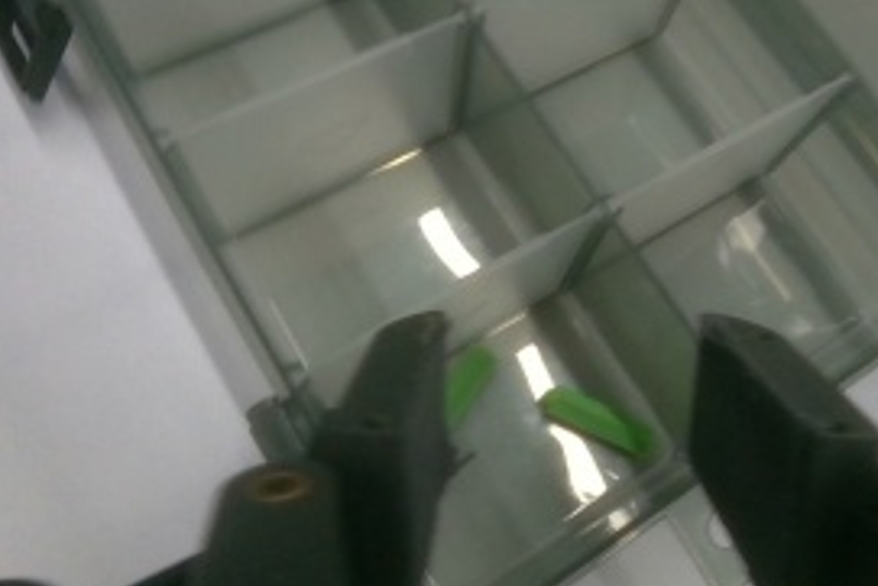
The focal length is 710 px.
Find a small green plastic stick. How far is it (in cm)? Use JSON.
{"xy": [571, 409], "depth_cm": 15.5}
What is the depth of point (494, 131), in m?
0.156
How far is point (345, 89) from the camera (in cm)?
13.4
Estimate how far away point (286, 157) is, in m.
0.143
